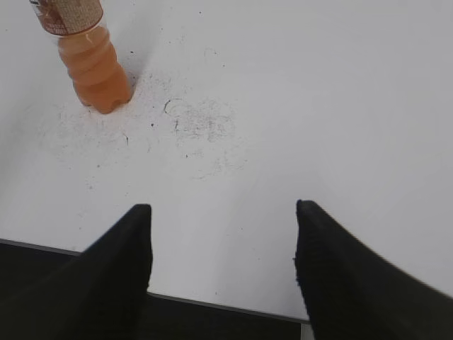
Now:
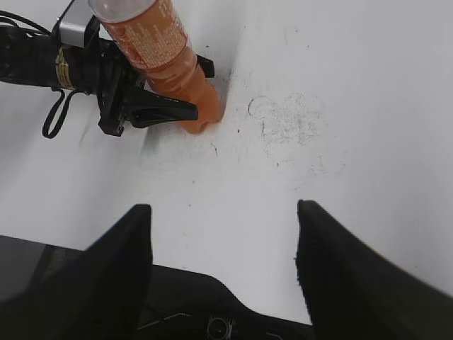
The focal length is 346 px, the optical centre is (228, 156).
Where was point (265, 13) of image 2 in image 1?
[189, 35]
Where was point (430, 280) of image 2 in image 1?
hidden
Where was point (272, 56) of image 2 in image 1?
[192, 69]
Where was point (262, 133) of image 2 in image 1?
[175, 129]
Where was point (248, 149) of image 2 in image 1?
[159, 141]
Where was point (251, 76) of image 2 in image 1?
[170, 82]
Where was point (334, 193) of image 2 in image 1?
[235, 183]
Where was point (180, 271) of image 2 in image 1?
[68, 252]
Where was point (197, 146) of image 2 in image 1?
[107, 134]
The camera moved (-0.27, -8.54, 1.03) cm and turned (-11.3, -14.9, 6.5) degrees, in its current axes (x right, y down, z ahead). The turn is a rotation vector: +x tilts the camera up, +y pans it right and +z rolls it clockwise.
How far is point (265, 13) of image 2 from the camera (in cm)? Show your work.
In image 1: (189, 35)
Lens distortion: small
With the camera's turn undone = (189, 35) rotated by (11.3, 14.9, -6.5) degrees = (261, -48)
Parallax in y = -48 - 13 = -61 px
Pixels from centre = -48 - 156 = -204 px
Depth = (focal length * move down - pixels from centre * move ahead) / parallax = (346 * (-8.54) - (-204) * 1.03) / (-61) = (-2954.84 - (-210.12)) / (-61) = -2744.72 / (-61) = 45.0 cm
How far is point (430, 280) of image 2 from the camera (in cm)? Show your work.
In image 1: hidden, so can't triangulate
Estimated depth ~ 29.3 cm
